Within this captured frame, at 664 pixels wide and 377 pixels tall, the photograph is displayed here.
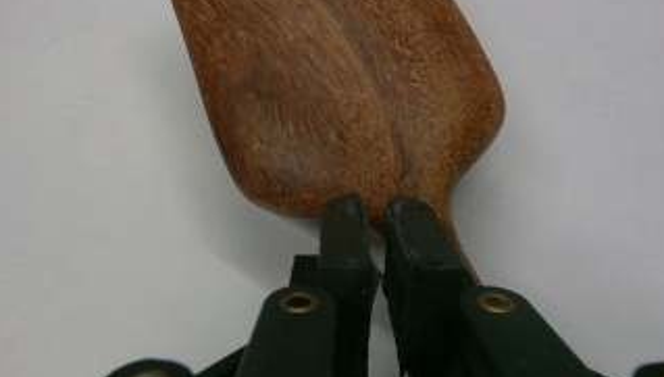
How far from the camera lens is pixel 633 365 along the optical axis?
0.386ft

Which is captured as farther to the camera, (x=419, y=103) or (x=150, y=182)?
(x=150, y=182)

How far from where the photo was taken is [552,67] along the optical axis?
172mm

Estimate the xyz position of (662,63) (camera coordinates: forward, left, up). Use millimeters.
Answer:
(168, -123, 47)

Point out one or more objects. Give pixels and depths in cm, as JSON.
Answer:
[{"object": "brush", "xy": [342, 80], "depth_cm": 11.9}]

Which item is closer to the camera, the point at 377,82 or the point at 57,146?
the point at 377,82

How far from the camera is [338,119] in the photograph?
116mm

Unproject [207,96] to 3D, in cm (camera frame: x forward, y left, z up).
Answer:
(12.9, 3.5, 2.6)

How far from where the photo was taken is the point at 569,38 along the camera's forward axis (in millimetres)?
178

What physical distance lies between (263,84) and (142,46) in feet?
0.336

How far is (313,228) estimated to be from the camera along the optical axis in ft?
0.479

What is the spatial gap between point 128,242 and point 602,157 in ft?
0.526

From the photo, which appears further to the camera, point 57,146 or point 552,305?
point 57,146

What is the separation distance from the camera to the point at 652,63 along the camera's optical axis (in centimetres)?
16.9

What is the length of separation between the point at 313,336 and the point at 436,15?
0.102 meters

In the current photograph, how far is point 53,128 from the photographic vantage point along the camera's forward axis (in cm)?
17.7

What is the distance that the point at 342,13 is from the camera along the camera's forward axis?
12.7cm

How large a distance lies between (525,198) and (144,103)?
0.477 ft
